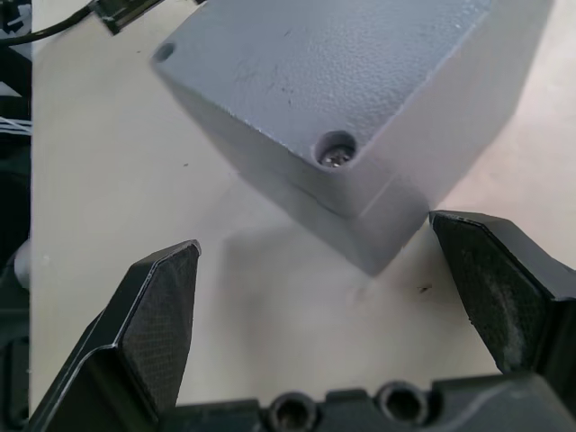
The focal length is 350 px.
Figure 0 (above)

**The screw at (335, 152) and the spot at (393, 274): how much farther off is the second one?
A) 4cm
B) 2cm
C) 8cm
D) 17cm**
A

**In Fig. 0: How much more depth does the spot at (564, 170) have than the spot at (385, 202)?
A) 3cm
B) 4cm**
A

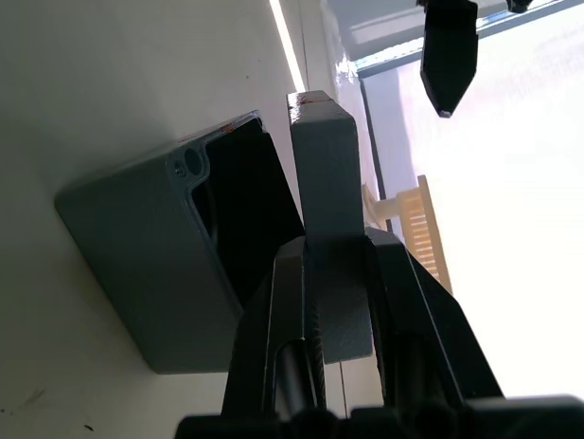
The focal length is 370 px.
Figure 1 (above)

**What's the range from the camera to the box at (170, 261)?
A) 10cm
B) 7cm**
A

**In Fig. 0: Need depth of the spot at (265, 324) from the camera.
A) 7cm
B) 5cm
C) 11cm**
C

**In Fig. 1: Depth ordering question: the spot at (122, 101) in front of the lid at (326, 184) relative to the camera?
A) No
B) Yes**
A

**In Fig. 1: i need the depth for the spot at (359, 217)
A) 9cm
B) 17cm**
A

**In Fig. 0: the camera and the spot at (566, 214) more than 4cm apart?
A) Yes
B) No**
A

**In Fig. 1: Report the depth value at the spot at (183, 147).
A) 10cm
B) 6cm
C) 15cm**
A

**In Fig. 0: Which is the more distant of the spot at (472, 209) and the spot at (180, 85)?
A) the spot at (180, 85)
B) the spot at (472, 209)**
B

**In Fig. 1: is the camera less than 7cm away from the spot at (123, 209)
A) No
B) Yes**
A

